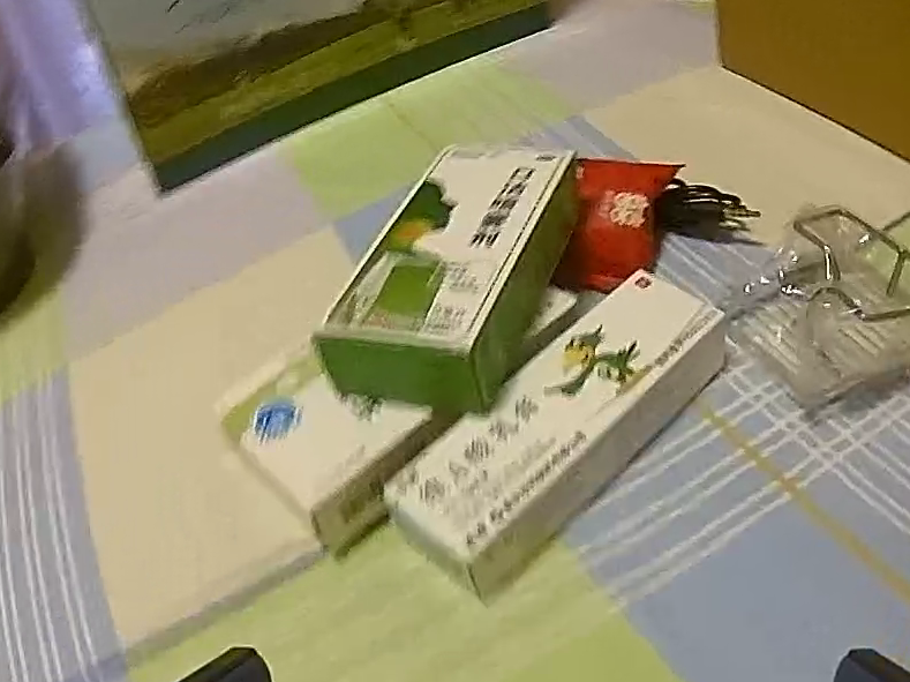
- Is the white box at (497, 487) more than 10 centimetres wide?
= no
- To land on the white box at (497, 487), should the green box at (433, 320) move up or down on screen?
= down
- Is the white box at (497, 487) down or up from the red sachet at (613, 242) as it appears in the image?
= down
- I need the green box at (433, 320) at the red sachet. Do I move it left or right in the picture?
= right
